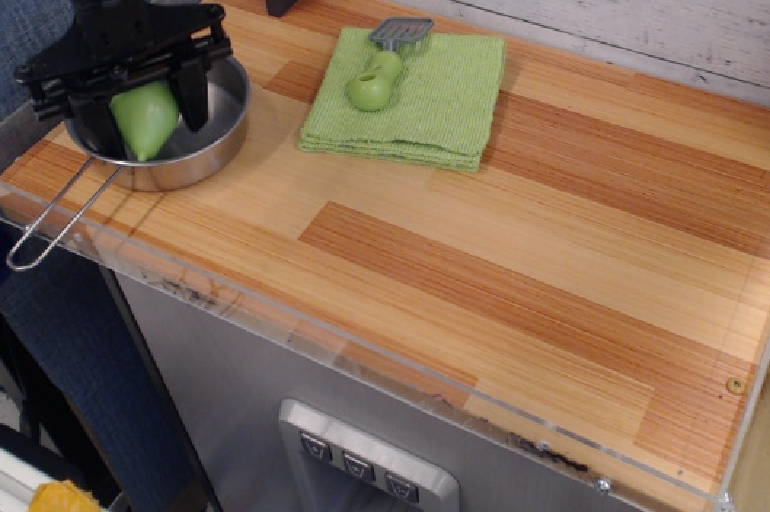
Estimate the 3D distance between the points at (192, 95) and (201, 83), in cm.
0.8
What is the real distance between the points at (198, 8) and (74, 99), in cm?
7.5
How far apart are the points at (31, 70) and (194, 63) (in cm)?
7.5
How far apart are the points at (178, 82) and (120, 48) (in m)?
0.043
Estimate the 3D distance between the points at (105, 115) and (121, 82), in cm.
1.8
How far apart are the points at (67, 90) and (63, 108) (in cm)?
1.1
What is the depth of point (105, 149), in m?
0.456
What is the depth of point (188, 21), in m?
0.442
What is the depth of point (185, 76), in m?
0.449
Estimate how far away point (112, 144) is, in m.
0.456
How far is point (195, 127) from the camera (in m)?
0.479
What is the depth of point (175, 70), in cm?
45.0
